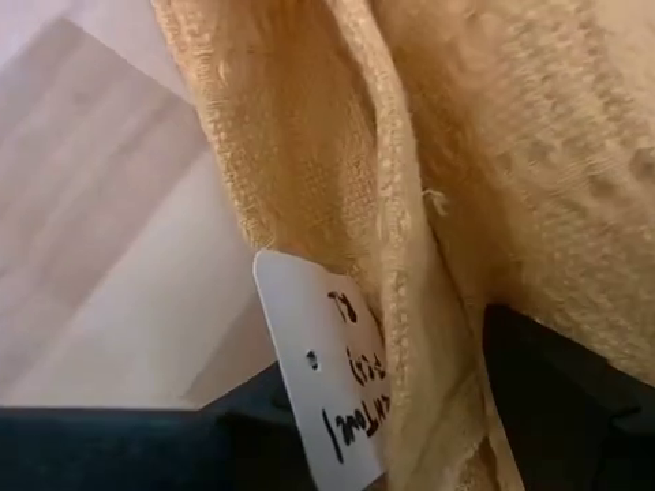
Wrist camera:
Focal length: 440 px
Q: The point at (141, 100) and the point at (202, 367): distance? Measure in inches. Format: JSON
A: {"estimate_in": 2.4}
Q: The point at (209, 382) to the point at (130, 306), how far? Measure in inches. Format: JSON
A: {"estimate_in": 0.9}
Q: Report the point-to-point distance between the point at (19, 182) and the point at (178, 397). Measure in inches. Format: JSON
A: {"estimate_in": 2.2}
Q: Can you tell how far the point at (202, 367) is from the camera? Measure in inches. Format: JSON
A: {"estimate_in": 3.9}
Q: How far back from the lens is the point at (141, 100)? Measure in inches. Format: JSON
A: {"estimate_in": 4.0}
